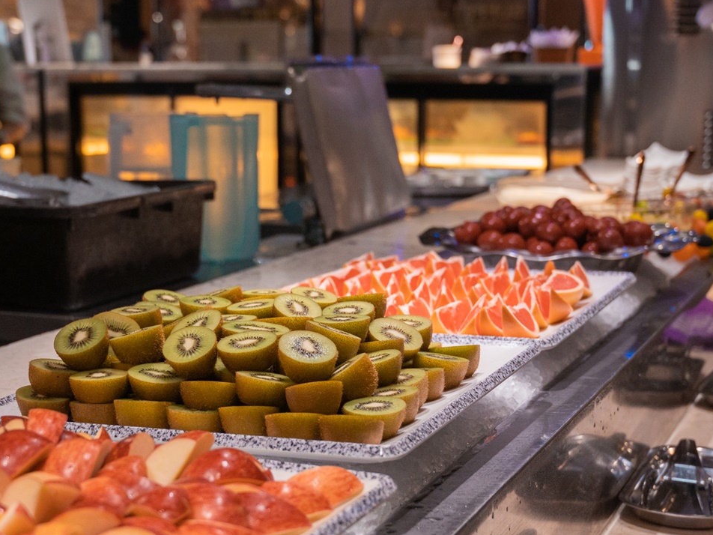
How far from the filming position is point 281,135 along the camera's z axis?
19.4 ft

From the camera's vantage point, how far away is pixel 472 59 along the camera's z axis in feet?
19.1

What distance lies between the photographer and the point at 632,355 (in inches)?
73.4

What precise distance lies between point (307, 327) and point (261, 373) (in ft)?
0.39

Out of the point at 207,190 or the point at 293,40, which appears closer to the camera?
the point at 207,190

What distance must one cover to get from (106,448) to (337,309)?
1.53 ft

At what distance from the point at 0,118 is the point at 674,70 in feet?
9.52

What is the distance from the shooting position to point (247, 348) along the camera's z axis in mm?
1198

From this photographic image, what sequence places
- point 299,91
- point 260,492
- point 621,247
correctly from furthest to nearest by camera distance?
point 299,91
point 621,247
point 260,492

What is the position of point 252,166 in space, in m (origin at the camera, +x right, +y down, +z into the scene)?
(-0.24, -0.23, 2.65)

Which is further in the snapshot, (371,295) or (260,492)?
(371,295)

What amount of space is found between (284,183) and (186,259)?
372 cm

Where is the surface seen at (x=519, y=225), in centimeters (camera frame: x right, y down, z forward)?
(33, -8, 238)

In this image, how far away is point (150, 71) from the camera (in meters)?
6.14

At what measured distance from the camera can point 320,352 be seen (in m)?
1.18

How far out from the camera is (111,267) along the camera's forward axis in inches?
84.2

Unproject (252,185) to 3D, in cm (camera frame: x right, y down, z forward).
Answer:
(-24, -19, 265)

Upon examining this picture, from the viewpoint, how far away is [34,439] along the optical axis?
0.95m

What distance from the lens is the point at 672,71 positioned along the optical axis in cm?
473

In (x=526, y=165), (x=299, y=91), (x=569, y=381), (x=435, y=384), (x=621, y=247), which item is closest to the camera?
(x=435, y=384)

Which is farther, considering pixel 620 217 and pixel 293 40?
pixel 293 40

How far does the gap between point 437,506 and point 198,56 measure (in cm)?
833

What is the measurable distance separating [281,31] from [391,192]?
5931 mm
